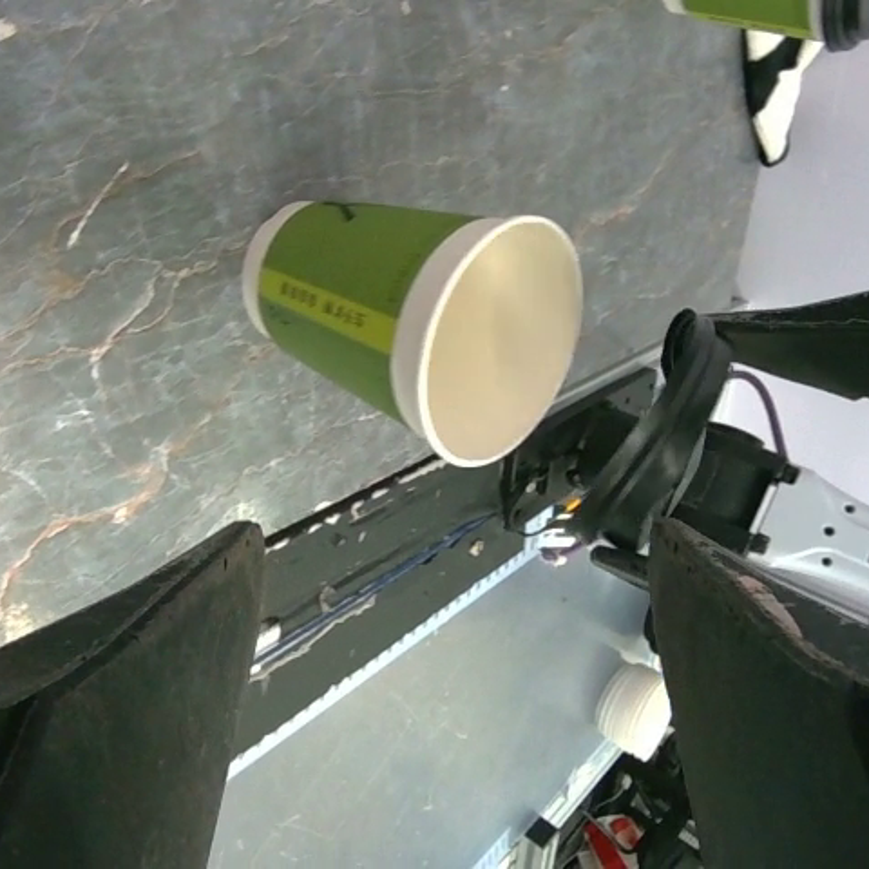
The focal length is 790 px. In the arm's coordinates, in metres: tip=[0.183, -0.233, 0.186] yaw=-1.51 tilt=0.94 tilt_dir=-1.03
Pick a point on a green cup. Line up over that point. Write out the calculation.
Green cup: at (420, 303)
Where the gripper would land: (24, 326)
Offset right in the picture ≈ 0.075 m
Offset up in the picture ≈ 0.009 m
Picture right, in the arm's axes = (cos(yaw), sin(yaw)) = (cos(-1.51), sin(-1.51)) = (0.061, -0.998)
Picture up, in the arm's axes = (-sin(yaw), cos(yaw)) = (0.998, 0.061)
Move = offset right * picture right + offset up * picture up = 0.075 * (0.061, -0.998) + 0.009 * (0.998, 0.061) = (0.014, -0.074) m
Target = tip + move = (0.183, -0.233) + (0.014, -0.074) = (0.197, -0.307) m
Distance to move = sqrt(0.014^2 + (-0.074)^2) = 0.075 m
Lined up to begin with (within 0.02 m)? 0.075 >= 0.02, so no
